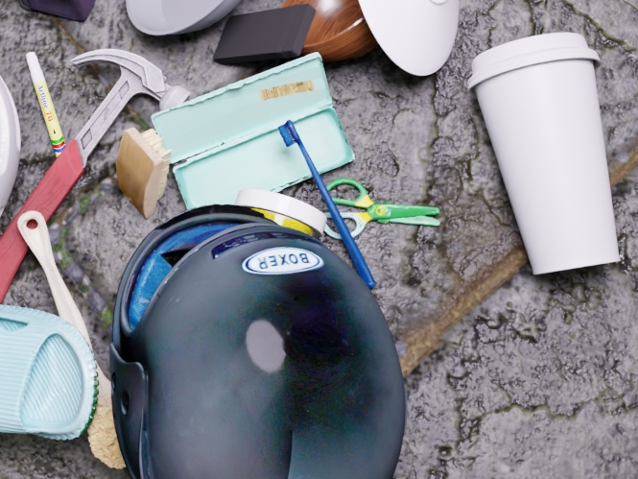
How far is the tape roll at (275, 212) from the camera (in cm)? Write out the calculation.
Edges: (238, 195), (325, 224)
Actual size parallel to the image plane ≈ 9.3 cm
Apparent size = sqrt((325 - 238)^2 + (224 - 195)^2) = 92 px
Focal length ≈ 880 px
Depth = focal length * actual size / apparent size = 880 * 9.3 / 92 = 89.0 cm
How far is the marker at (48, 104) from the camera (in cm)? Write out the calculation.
Edges: (30, 51), (61, 152)
Actual size parallel to the image plane ≈ 11.9 cm
Apparent size = sqrt((61 - 30)^2 + (152 - 51)^2) = 106 px
Depth = focal length * actual size / apparent size = 880 * 11.9 / 106 = 98.8 cm
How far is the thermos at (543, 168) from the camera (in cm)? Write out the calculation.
Edges: (526, 37), (564, 271)
Actual size parallel to the image plane ≈ 23.5 cm
Apparent size = sqrt((564 - 526)^2 + (271 - 37)^2) = 237 px
Depth = focal length * actual size / apparent size = 880 * 23.5 / 237 = 87.3 cm
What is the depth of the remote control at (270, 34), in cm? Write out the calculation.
Edges: (214, 61), (315, 10)
Actual size parallel to the image plane ≈ 12.2 cm
Apparent size = sqrt((315 - 214)^2 + (61 - 10)^2) = 113 px
Depth = focal length * actual size / apparent size = 880 * 12.2 / 113 = 95.0 cm
